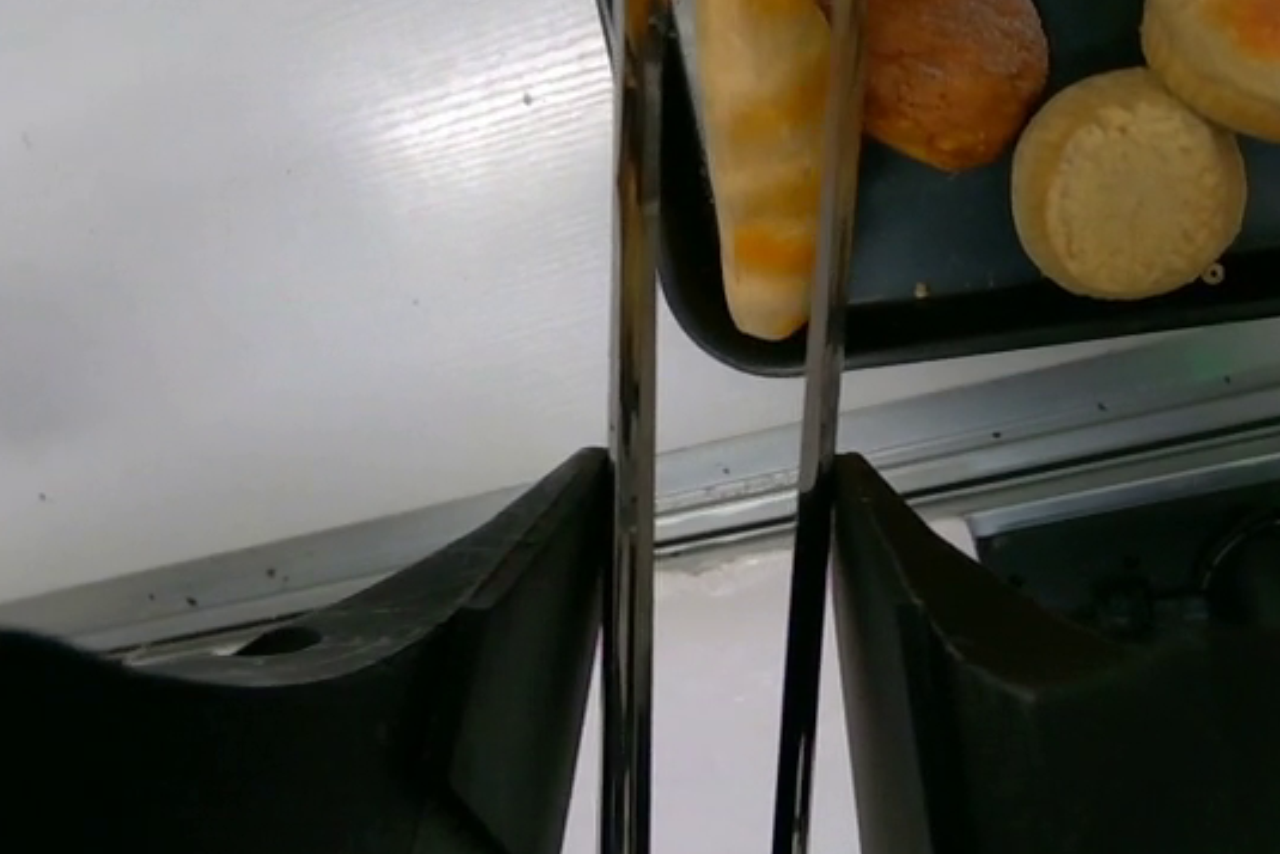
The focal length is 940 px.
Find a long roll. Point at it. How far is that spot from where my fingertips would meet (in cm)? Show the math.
Where the fingertips would meet: at (718, 472), depth ≈ 14.9 cm
Long roll: at (759, 120), depth ≈ 24.2 cm
Ahead = object depth − fingertip depth = 24.2 − 14.9 = 9.3 cm
Right of the fingertips ≈ 0.7 cm
Down from the fingertips ≈ -7.9 cm
Straight-line distance = √(ahead² + right² + down²) = √(9.3² + 0.7² + (-7.9)²) = 12.2 cm
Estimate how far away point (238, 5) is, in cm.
33.0
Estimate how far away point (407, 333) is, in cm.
36.0
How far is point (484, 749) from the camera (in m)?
0.083
